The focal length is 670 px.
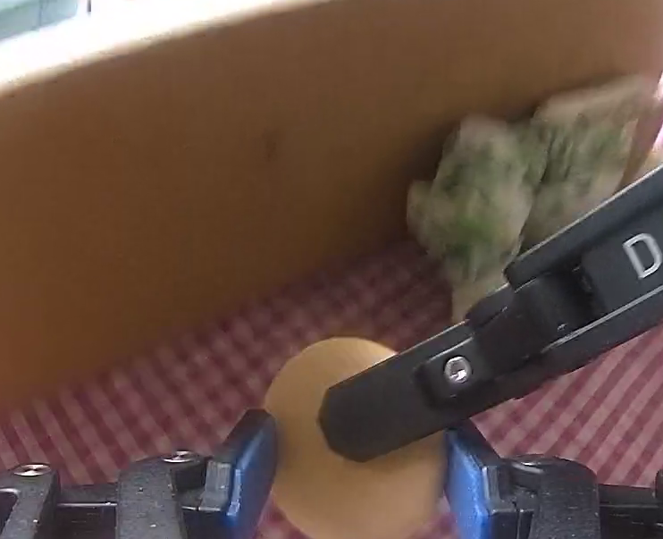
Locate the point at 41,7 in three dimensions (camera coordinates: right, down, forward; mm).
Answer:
(-139, -124, 282)

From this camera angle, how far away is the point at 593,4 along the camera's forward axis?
226 mm

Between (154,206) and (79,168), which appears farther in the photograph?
(154,206)

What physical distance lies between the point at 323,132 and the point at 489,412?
10.0cm

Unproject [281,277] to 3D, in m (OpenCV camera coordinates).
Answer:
(-0.017, 0.003, 0.228)

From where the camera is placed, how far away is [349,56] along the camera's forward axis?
17.7cm

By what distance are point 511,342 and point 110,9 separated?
0.225 metres

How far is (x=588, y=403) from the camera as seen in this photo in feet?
0.685

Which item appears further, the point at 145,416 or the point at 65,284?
the point at 145,416

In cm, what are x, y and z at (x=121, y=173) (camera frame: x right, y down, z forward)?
(-5.2, -2.3, 15.8)

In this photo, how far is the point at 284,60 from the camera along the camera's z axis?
0.541 feet

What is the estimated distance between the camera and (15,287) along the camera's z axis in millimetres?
160

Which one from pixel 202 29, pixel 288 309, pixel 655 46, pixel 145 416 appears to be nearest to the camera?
pixel 202 29

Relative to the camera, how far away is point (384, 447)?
12.1cm

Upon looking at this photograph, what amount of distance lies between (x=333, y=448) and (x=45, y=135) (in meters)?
0.091

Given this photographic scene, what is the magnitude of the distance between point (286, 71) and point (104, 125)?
0.049 meters

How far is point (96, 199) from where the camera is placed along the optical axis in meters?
0.159

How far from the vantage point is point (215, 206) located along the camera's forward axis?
186 millimetres

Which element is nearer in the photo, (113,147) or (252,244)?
(113,147)

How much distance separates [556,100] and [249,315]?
140 mm

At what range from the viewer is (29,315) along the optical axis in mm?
169

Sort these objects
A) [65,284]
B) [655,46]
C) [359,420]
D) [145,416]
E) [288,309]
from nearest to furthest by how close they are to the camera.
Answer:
1. [359,420]
2. [65,284]
3. [145,416]
4. [288,309]
5. [655,46]

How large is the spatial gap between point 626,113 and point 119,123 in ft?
0.650
